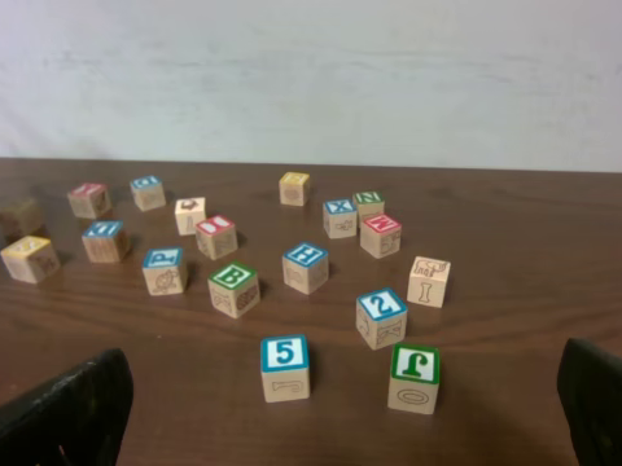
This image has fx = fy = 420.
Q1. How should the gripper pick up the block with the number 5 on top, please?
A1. Center the fingers around two opposite sides of the block, close them gently, and lift straight up.

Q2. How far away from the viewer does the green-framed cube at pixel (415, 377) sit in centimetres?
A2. 25.6 centimetres

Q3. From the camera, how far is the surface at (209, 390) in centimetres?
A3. 29.2 centimetres

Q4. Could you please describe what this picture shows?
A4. Wooden toy blocks with colorful letters, numbers and pictures are scattered across a dark brown tabletop in front of a pale wall, with dark gripper fingers visible at the left and right edges.

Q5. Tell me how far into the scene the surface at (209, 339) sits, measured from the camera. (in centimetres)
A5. 33.2 centimetres

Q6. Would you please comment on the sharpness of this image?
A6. The image is slightly soft, but the markings on the nearer blocks are still readable.

